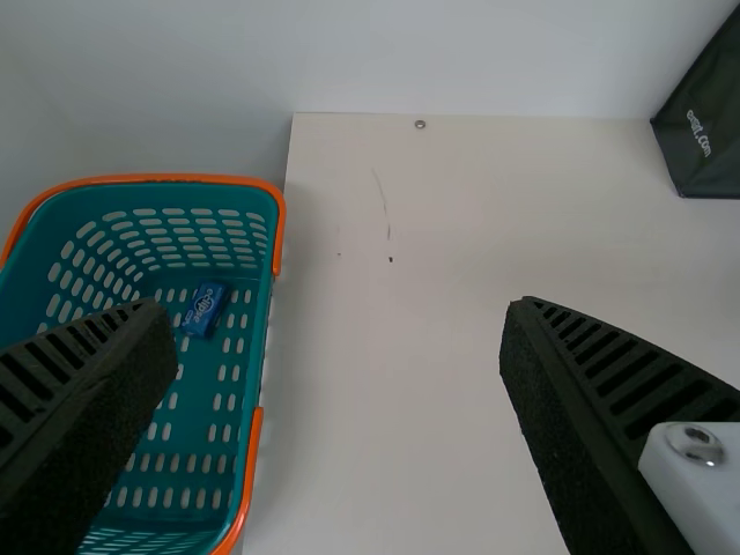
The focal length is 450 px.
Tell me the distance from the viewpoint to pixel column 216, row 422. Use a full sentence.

In camera coordinates, pixel column 216, row 422 has a depth of 55.7 cm.

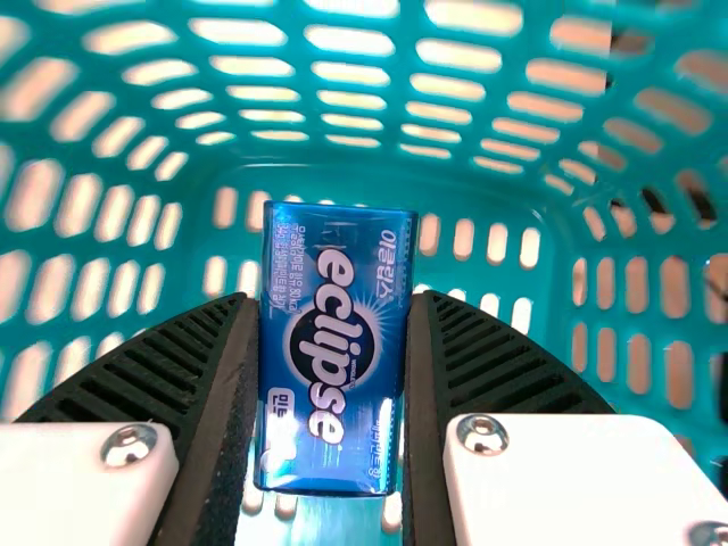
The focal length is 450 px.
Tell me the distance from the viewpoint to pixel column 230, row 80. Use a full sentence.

In camera coordinates, pixel column 230, row 80 has a depth of 16.2 cm.

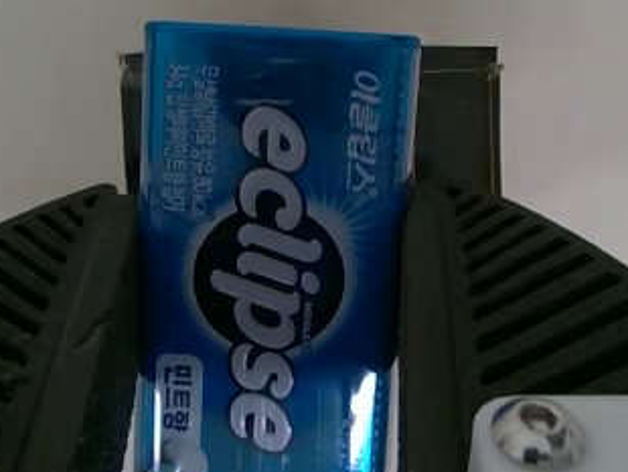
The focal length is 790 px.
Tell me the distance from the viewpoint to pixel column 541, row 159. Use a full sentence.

In camera coordinates, pixel column 541, row 159 has a depth of 15.4 cm.

